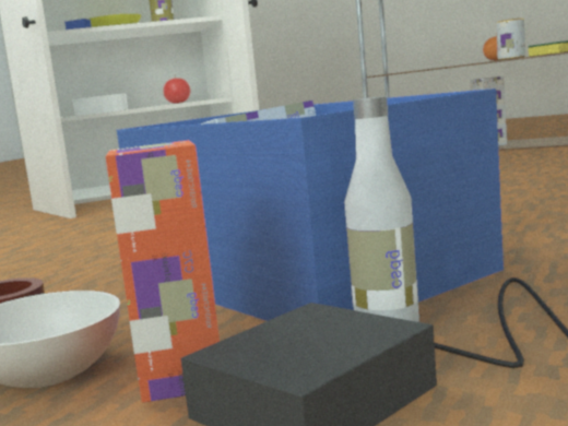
What is the distance between the camera and the spot at x=520, y=357?
(1) 60 cm
(2) 31 cm
1
Please report the distance between the lens and the bowl at x=36, y=323.
(1) 73 cm
(2) 110 cm
1
Measure the bowl at x=36, y=323 to the bottle at x=379, y=221, straight line.
(1) 21 cm
(2) 38 cm
2
Work out how far the spot at x=142, y=274 is from the box at x=309, y=379.
(1) 35 cm
(2) 17 cm
(3) 9 cm
(4) 4 cm
2
The box at x=309, y=379 vs the bottle at x=379, y=221: is the first one farther from the camera?
(1) Yes
(2) No
2
Not the pixel distance, the real one: how far is the spot at x=250, y=414 from the spot at x=520, y=357?
(1) 51 cm
(2) 6 cm
(3) 12 cm
(4) 25 cm
4
